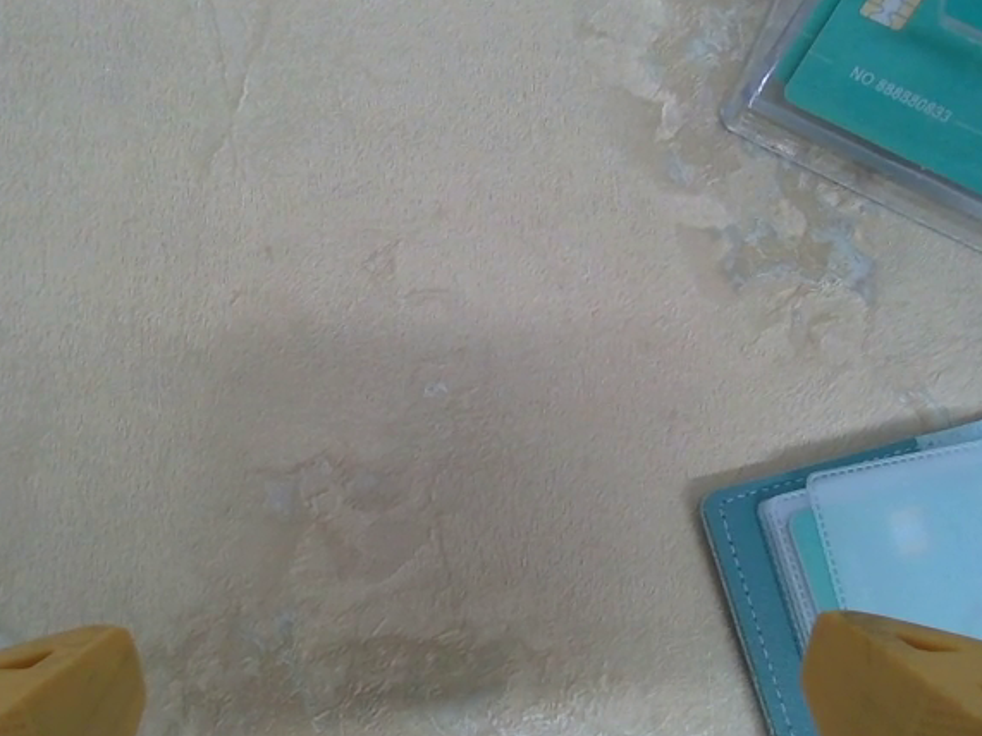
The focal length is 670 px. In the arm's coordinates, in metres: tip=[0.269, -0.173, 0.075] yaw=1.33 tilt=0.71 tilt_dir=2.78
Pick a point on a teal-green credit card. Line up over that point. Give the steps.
Teal-green credit card: at (888, 73)
Spot straight below the gripper: (436, 619)
Offset right in the image: about 0.113 m
Offset up in the image: about 0.134 m
Image right, in the arm's axes = (cos(yaw), sin(yaw)) = (cos(1.33), sin(1.33)) = (0.238, 0.971)
Image up, in the arm's axes = (-sin(yaw), cos(yaw)) = (-0.971, 0.238)
Move = offset right * image right + offset up * image up = 0.113 * (0.238, 0.971) + 0.134 * (-0.971, 0.238) = (-0.103, 0.142) m
Target = tip + move = (0.269, -0.173) + (-0.103, 0.142) = (0.166, -0.031) m
Length of the move = sqrt((-0.103)^2 + 0.142^2) = 0.175 m
Lined up already (within 0.02 m)? 0.175 >= 0.02, so no
